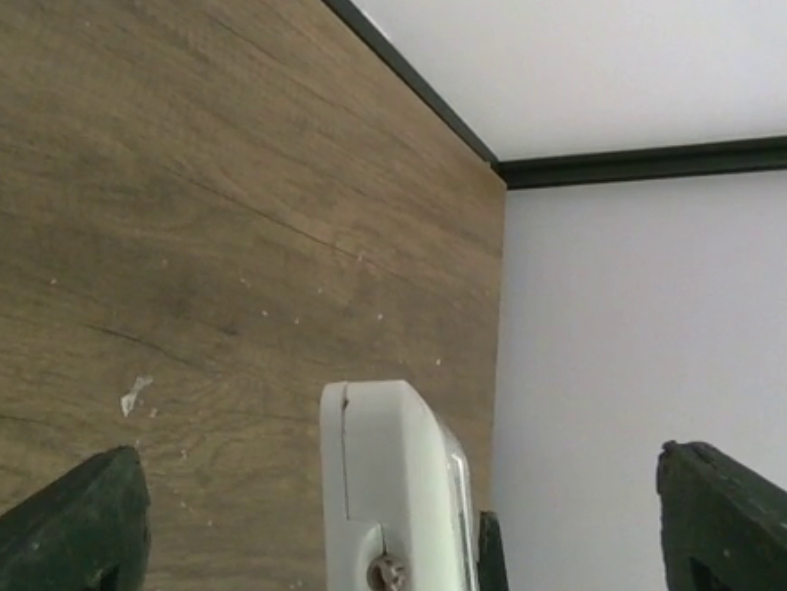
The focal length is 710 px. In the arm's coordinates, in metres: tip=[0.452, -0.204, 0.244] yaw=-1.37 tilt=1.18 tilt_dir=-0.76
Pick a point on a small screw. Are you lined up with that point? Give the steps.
Small screw: pixel (387, 570)
Going straight down, the gripper lands at: (391, 486)
Offset right in the picture ~ -0.003 m
Offset up in the picture ~ -0.011 m
Picture right, in the arm's axes = (cos(yaw), sin(yaw)) = (cos(-1.37), sin(-1.37)) = (0.199, -0.980)
Picture up, in the arm's axes = (-sin(yaw), cos(yaw)) = (0.980, 0.199)
Move = offset right * picture right + offset up * picture up = -0.003 * (0.199, -0.980) + (-0.011) * (0.980, 0.199) = (-0.011, 0.001) m
Target = tip + move = (0.452, -0.204) + (-0.011, 0.001) = (0.441, -0.203) m
Distance to move = sqrt((-0.011)**2 + 0.001**2) = 0.011 m
Lined up (within 0.02 m)? 0.011 < 0.02, so yes
